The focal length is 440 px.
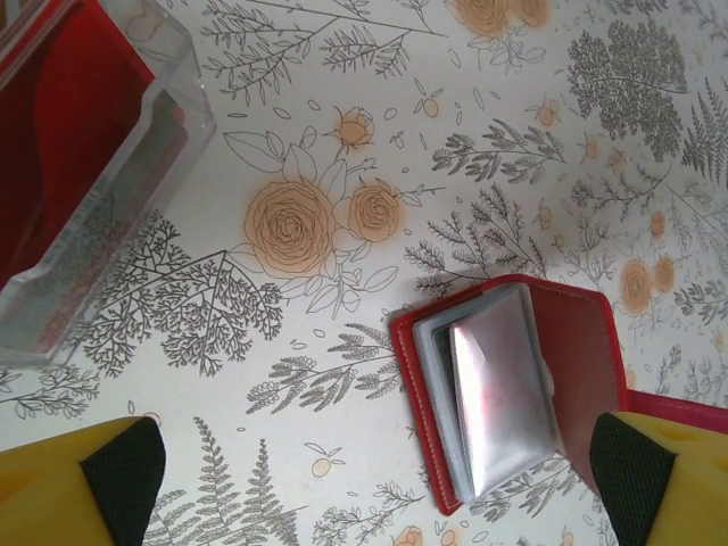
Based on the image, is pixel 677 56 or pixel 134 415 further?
pixel 677 56

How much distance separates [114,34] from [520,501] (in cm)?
28.3

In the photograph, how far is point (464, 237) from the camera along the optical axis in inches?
9.21

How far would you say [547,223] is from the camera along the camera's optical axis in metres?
0.268

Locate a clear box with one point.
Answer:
(80, 171)

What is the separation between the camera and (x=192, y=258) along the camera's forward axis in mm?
166

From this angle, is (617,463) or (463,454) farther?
(463,454)

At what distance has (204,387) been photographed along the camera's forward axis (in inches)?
6.58

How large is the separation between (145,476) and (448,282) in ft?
0.551

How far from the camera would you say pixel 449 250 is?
229mm

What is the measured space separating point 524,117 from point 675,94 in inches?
7.25

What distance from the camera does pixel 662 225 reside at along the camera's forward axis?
13.22 inches

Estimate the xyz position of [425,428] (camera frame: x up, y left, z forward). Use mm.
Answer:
(-73, -27, 208)

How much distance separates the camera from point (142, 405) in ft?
0.513

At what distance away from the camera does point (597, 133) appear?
0.295m

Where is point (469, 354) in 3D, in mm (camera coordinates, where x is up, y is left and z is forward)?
(-36, -45, 199)

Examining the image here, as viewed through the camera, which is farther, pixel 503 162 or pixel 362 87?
pixel 503 162

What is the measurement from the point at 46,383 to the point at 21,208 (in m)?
0.065
